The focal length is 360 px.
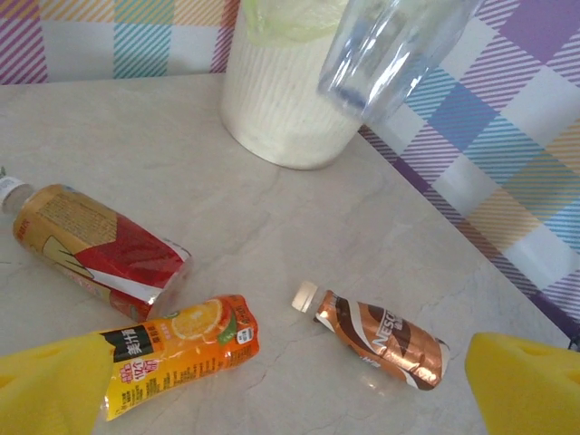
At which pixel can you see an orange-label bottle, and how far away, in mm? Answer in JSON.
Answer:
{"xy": [177, 348], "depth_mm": 264}

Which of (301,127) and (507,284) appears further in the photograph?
(507,284)

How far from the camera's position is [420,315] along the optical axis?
0.455m

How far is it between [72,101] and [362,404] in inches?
19.95

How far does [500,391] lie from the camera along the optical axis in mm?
80

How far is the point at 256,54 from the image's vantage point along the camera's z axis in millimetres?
440

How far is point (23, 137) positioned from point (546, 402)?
0.499m

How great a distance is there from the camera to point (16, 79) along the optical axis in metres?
0.452

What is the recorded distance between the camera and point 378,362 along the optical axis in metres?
0.354

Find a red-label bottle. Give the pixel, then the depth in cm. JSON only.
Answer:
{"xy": [101, 249], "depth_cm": 28.6}

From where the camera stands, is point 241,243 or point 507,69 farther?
point 507,69

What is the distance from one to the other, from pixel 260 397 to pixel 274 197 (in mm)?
258

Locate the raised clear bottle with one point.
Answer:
[394,54]

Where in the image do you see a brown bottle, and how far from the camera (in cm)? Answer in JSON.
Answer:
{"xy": [381, 340], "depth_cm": 34.8}

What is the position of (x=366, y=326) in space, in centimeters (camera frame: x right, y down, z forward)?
(8.1, 10.7, 35.2)

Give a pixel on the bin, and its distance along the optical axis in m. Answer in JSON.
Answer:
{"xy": [290, 101], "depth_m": 0.454}

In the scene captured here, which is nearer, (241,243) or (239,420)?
(239,420)

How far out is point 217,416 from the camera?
0.297 meters

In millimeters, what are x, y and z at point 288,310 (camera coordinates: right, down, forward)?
(4, 100, 388)

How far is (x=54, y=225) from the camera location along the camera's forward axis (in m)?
0.286

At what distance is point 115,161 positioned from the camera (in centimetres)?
42.9

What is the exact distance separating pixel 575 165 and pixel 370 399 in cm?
47.3
